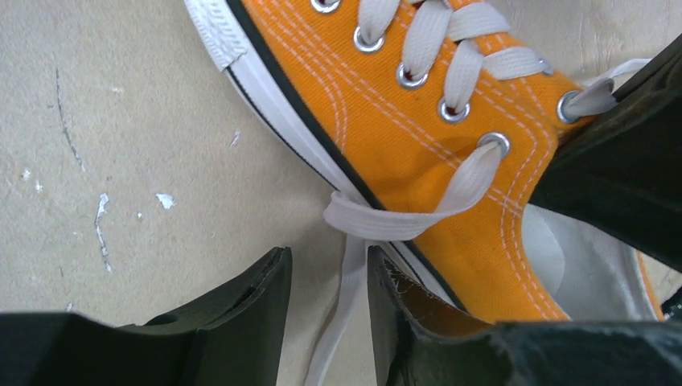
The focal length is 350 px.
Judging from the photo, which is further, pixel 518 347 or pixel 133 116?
pixel 133 116

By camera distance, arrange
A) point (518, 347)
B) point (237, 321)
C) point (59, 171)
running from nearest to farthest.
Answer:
point (518, 347) < point (237, 321) < point (59, 171)

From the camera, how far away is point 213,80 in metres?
0.14

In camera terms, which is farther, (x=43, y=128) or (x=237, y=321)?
(x=43, y=128)

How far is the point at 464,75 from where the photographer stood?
99 millimetres

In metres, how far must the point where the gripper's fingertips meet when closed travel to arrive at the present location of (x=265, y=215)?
0.03

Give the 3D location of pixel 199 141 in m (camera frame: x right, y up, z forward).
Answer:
(-0.058, 0.022, 0.137)

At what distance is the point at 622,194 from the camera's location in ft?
0.32

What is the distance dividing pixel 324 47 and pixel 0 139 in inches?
4.57

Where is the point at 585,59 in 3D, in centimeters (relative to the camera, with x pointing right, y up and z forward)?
(13.4, 7.7, 19.1)

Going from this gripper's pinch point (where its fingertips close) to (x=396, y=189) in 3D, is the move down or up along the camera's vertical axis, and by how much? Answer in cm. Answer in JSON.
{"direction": "up", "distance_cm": 2.7}

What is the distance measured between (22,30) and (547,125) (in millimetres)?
173

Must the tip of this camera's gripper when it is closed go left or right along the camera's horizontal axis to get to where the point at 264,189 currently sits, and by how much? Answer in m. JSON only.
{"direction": "left", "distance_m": 0.027}

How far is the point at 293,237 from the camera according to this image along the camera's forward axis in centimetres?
15.3

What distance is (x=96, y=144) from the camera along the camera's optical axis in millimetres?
127

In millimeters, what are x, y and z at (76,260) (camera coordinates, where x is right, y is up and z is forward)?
(-102, -24, 129)

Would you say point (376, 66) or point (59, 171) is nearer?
point (376, 66)

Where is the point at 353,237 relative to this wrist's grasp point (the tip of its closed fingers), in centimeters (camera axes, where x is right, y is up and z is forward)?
(1.1, 0.6, 1.1)

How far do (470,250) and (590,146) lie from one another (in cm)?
4.6

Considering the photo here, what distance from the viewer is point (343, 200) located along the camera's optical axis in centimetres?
11.9

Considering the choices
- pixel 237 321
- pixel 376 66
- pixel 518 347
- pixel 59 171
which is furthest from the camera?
pixel 59 171

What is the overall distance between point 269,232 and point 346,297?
4.8 centimetres

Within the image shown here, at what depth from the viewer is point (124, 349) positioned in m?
0.04

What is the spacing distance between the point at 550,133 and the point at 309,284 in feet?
0.37

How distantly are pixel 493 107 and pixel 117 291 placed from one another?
5.95 inches

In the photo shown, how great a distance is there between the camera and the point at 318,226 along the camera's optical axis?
0.512 feet

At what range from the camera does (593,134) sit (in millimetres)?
93
